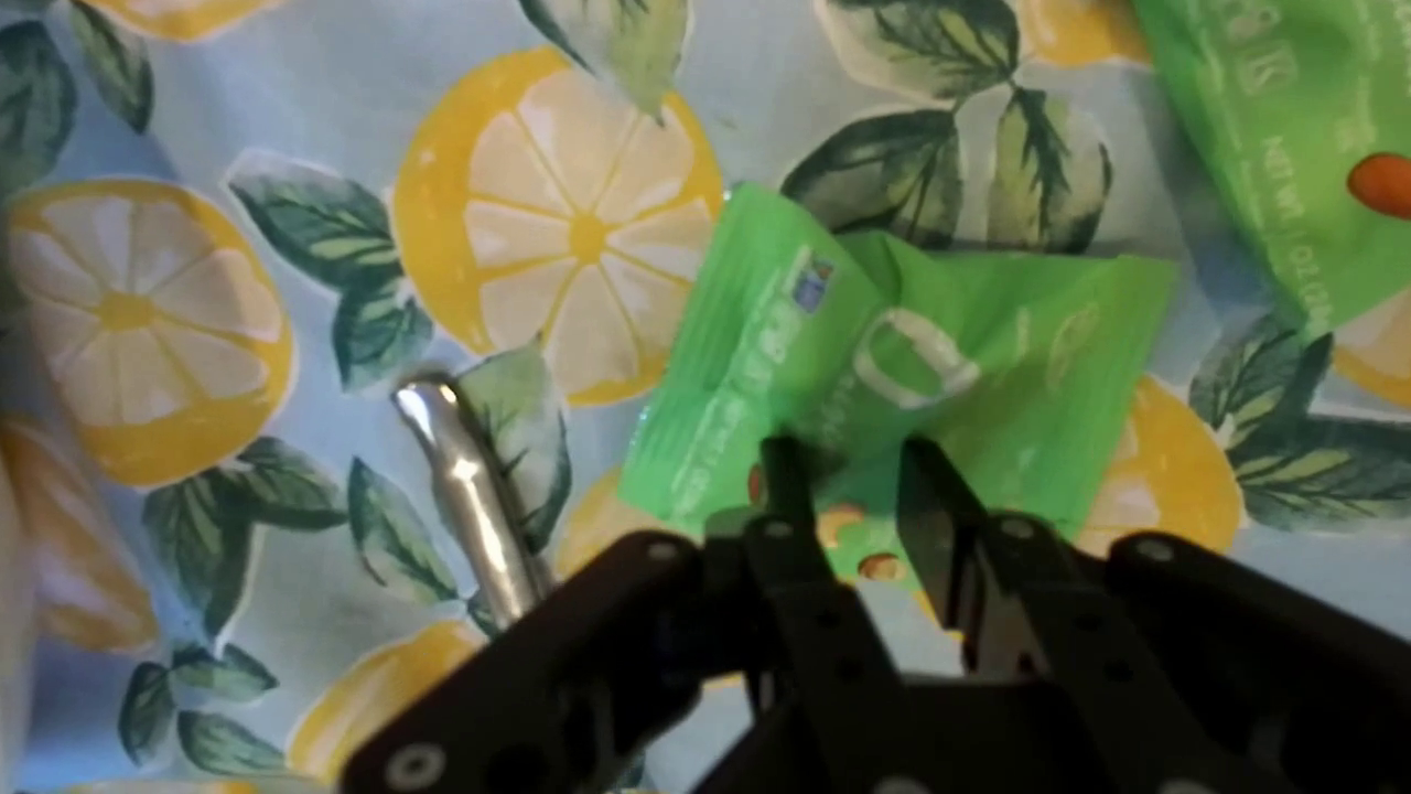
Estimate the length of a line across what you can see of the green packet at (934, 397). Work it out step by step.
True size: about 8.8 cm
Endpoints: (673, 349), (1119, 432)
Size in pixels = sqrt((1119 - 673)^2 + (432 - 349)^2) = 454 px
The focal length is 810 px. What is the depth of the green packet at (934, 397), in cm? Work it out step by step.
Distance from the camera = focal length * true size / size in pixels = 810 * 8.8 / 454 = 15.7 cm
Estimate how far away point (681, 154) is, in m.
0.17
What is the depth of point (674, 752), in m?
0.22
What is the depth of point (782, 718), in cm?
8.9
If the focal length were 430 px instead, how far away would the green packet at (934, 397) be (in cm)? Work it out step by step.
Distance from the camera = focal length * true size / size in pixels = 430 * 8.8 / 454 = 8.3 cm
